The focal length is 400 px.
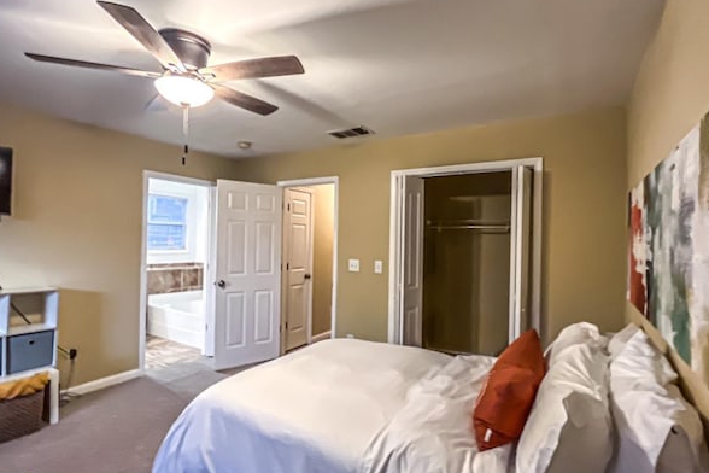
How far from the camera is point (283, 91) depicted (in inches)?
109

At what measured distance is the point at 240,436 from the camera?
1762 millimetres

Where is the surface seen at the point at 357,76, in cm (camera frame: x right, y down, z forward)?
(2, -100, 251)

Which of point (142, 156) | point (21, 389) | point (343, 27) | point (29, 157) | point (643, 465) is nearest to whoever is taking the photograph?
point (643, 465)

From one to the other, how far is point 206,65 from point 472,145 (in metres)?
2.34

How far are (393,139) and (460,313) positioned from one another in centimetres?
229

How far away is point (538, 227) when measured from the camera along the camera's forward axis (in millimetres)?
3260

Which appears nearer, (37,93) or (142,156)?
(37,93)

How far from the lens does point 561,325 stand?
3.21 metres

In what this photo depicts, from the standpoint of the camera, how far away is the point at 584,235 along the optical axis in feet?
10.3

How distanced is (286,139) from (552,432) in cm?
359

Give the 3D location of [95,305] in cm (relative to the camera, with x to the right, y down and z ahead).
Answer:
(-245, 66, 374)

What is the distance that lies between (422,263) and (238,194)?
2186mm

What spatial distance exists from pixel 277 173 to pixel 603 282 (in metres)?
3.54

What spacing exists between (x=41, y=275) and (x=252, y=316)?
6.63 feet

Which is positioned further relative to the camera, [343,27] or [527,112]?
[527,112]

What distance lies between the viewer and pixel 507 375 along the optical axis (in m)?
1.63

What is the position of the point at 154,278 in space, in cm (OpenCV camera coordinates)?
(-316, 66, 625)

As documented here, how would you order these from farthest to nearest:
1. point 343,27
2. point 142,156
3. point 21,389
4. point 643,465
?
point 142,156
point 21,389
point 343,27
point 643,465

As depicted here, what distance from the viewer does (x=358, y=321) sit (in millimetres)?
4223

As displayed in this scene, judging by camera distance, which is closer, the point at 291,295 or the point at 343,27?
the point at 343,27

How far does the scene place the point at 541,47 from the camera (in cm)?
214

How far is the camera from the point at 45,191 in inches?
132
